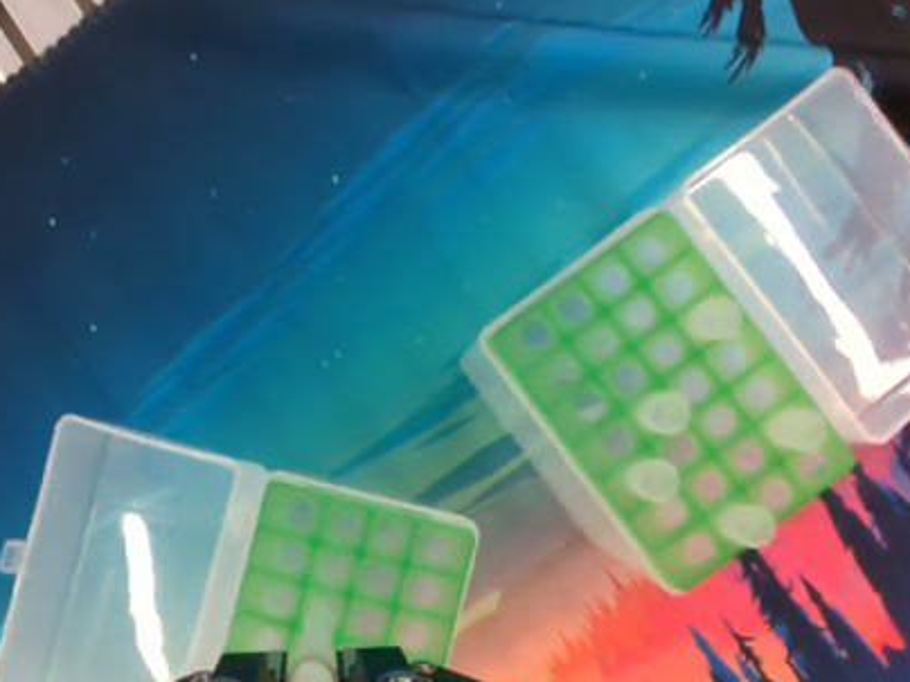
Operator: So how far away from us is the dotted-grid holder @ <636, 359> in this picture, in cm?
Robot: 38.7 centimetres
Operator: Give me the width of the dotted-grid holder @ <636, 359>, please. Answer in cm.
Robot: 8.5 centimetres
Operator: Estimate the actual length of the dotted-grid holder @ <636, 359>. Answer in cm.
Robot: 12.3 centimetres
